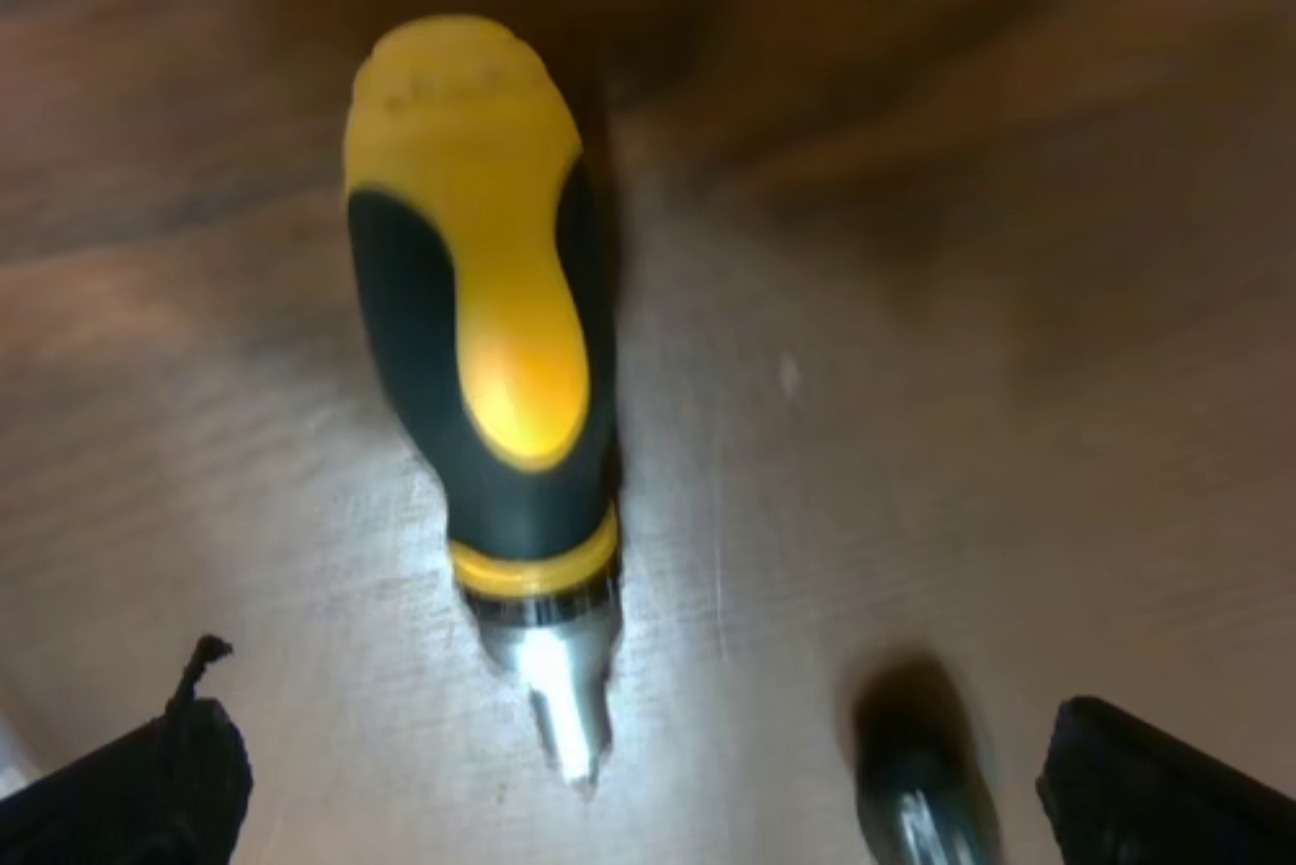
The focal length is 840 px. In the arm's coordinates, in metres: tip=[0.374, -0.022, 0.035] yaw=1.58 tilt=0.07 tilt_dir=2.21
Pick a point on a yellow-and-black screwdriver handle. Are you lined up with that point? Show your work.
Yellow-and-black screwdriver handle: at (476, 231)
Going straight down, the gripper lands at: (627, 619)
Error right in the image ≈ -0.016 m
Error up in the image ≈ 0.057 m
Image right, in the arm's axes = (cos(yaw), sin(yaw)) = (cos(1.58), sin(1.58)) = (-0.009, 1.000)
Image up, in the arm's axes = (-sin(yaw), cos(yaw)) = (-1.000, -0.009)
Move = error right × image right + error up × image up = -0.016 × (-0.009, 1.000) + 0.057 × (-1.000, -0.009) = (-0.057, -0.017) m
Target = tip + move = (0.374, -0.022) + (-0.057, -0.017) = (0.317, -0.039) m
Distance to move = √((-0.057)² + (-0.017)²) = 0.059 m
Lined up (within 0.02 m)? 0.059 ≥ 0.02, so no
